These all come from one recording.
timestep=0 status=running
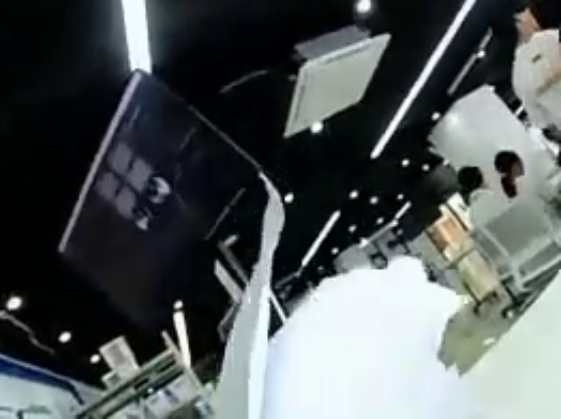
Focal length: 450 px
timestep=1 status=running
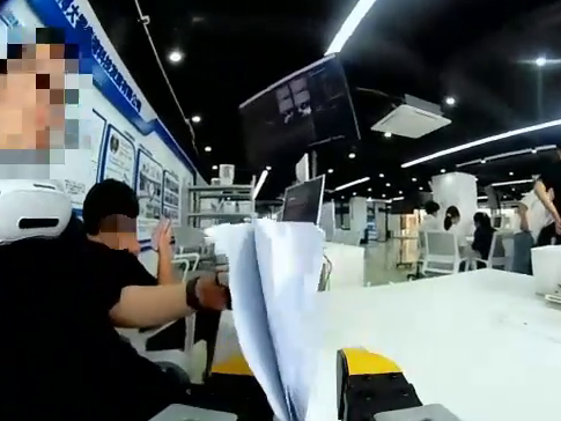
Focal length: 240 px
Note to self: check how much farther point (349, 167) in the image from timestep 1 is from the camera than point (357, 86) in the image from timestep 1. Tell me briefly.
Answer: Close to 8.4 ft.
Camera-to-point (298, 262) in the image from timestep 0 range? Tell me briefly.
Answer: Somewhere near 18.1 ft.
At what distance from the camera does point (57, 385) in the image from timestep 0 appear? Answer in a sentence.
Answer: The depth is 14.7 ft.
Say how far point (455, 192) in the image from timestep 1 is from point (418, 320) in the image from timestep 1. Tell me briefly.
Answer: Somewhere around 20.5 ft.
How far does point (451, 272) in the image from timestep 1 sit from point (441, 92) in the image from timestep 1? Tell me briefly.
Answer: approx 8.0 ft
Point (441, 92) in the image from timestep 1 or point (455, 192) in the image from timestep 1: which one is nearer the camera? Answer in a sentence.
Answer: Point (441, 92) in the image from timestep 1 is nearer the lens.
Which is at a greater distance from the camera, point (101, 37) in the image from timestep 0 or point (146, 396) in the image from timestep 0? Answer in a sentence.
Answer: That would be point (146, 396) in the image from timestep 0.
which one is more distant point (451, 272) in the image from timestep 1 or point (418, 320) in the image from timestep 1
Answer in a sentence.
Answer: I'd go with point (451, 272) in the image from timestep 1.
